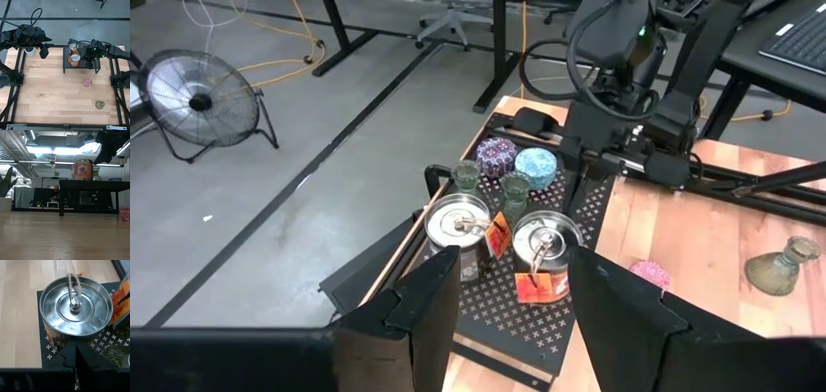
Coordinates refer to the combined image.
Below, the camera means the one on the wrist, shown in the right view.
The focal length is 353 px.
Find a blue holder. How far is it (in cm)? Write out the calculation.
Position in the image: (536, 165)
Opposite edges: (523, 150), (551, 184)
Apparent span = sqrt((551 - 523)**2 + (184 - 150)**2) = 44 px
Actual span ~ 6.8 cm
Depth = focal length * actual span / apparent span = 353 * 6.8 / 44 = 54.6 cm
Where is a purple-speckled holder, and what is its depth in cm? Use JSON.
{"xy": [495, 156], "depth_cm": 54.0}
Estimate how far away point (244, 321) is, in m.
1.427
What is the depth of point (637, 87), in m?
0.354
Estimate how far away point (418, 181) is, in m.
1.903
